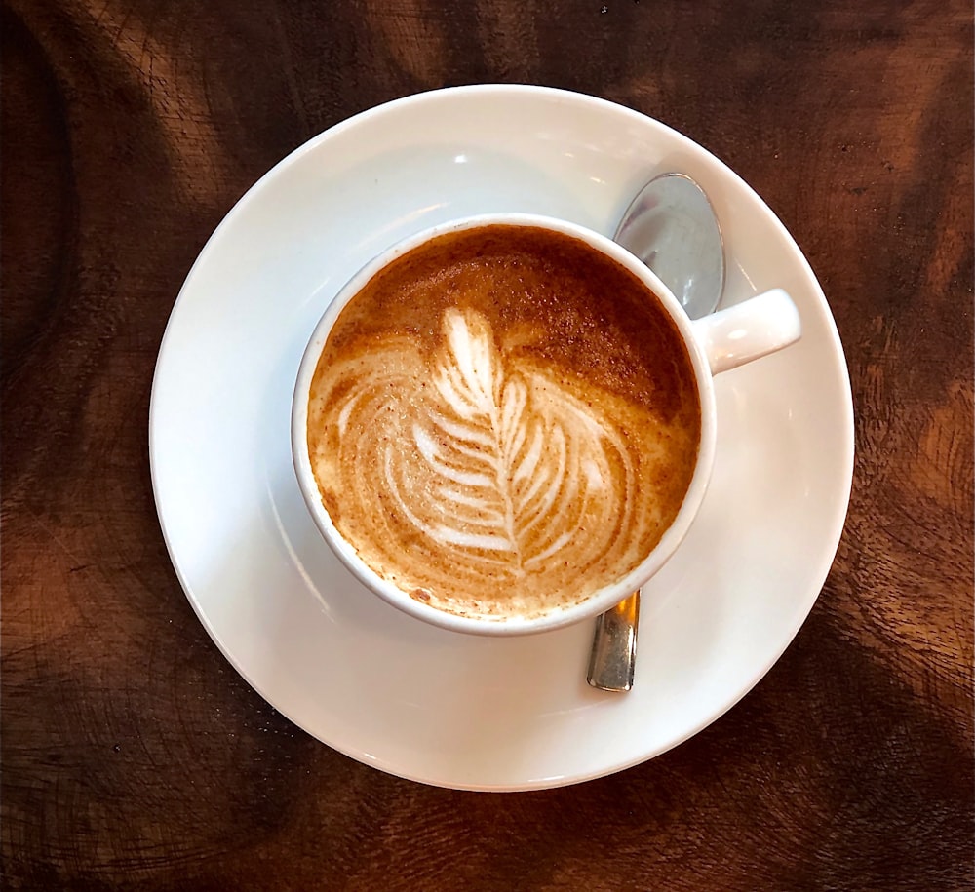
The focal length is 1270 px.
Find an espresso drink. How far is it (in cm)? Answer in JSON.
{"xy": [504, 420], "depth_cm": 27.9}
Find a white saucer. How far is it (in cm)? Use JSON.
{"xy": [383, 646], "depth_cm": 28.5}
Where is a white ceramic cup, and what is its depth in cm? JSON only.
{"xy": [705, 358], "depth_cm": 26.1}
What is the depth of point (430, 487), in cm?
28.0
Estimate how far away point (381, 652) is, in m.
0.285
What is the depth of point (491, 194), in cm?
28.5
